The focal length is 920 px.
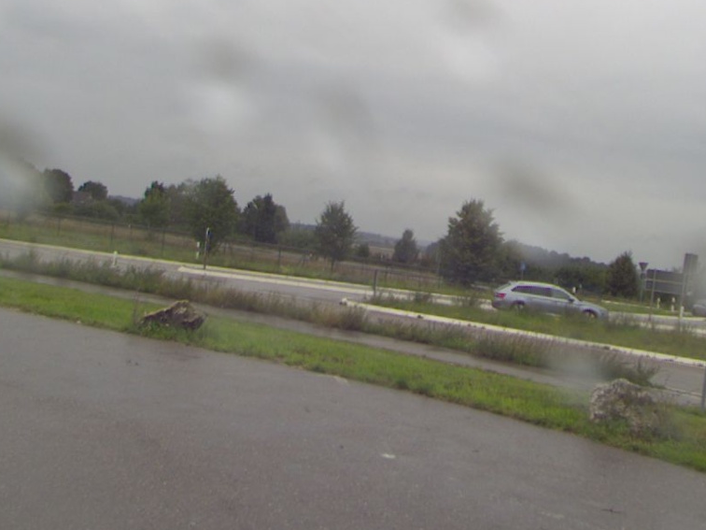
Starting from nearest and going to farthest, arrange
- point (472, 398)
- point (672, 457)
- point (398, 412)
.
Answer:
1. point (672, 457)
2. point (398, 412)
3. point (472, 398)

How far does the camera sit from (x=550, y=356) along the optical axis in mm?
22750

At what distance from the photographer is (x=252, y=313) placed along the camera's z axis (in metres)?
26.9

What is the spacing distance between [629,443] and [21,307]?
8.48m

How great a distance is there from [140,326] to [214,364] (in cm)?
222

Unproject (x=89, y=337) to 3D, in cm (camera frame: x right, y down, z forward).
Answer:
(-299, 79, 1054)

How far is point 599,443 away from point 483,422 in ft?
3.31

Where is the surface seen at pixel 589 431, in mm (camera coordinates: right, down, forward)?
(2157, 1453, 8338)

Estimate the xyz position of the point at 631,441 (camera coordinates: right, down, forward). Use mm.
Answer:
(2454, 1490, 8068)

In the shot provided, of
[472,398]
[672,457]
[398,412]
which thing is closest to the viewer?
[672,457]

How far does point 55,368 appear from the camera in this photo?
8414 millimetres

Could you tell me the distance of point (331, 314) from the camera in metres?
25.5

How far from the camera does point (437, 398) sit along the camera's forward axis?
924cm

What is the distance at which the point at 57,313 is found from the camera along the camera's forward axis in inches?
486

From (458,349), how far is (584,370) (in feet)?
11.1

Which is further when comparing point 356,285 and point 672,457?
point 356,285

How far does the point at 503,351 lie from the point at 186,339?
507 inches

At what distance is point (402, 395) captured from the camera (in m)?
9.24

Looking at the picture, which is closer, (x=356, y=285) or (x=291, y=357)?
(x=291, y=357)

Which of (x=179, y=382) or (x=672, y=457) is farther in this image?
(x=179, y=382)

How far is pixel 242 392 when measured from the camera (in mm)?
8263

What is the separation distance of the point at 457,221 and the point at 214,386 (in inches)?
1971

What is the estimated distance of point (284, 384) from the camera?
8.91 m
